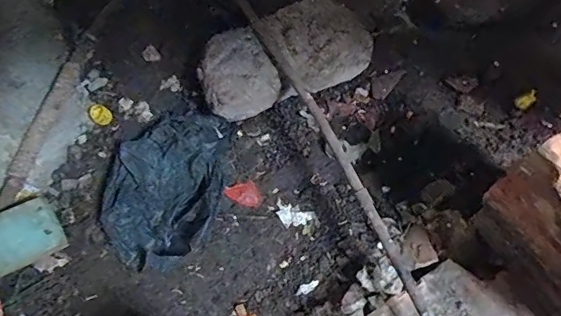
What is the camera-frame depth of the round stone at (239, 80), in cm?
60.1
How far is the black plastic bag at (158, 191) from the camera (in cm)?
55.7
